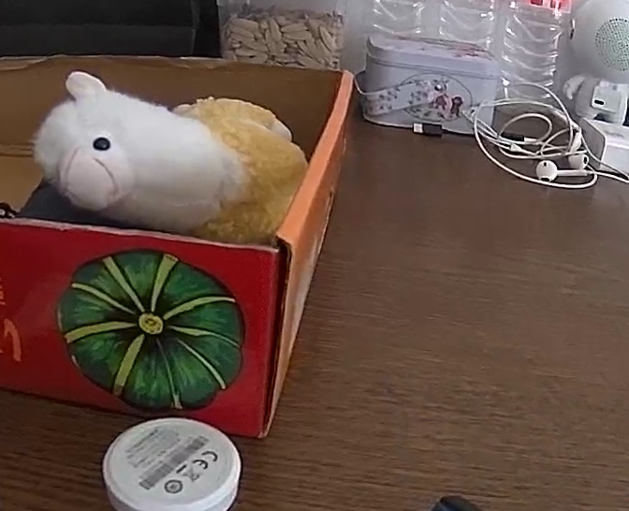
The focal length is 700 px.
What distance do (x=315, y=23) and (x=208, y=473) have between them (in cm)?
41.8

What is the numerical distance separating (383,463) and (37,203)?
195 mm

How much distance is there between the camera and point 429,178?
0.447 m

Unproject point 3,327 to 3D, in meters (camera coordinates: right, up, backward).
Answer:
(-0.101, -0.022, -0.211)

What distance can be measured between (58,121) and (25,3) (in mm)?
354

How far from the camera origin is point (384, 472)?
0.707 feet

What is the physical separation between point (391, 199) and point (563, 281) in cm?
11.5

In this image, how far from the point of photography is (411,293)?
316 mm

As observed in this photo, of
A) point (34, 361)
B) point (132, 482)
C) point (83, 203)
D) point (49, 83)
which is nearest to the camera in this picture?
point (132, 482)

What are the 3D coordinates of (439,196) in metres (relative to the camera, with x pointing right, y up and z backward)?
(0.077, 0.037, -0.424)

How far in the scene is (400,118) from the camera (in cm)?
53.9

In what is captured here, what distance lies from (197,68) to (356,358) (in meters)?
0.210

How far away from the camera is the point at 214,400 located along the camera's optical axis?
213 millimetres

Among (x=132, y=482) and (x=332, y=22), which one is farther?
(x=332, y=22)

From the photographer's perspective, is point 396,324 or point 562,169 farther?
point 562,169

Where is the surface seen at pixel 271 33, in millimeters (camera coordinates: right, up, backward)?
(-30, 177, -534)

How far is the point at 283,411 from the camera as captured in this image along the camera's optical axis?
23.7cm

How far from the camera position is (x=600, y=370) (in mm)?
277

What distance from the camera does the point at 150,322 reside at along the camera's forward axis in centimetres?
20.1

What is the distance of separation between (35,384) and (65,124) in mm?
108

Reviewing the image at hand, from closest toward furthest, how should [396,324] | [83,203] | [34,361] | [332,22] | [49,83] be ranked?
[34,361] < [83,203] < [396,324] < [49,83] < [332,22]

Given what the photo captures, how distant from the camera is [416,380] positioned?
0.853 feet

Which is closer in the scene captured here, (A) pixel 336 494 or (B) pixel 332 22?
(A) pixel 336 494
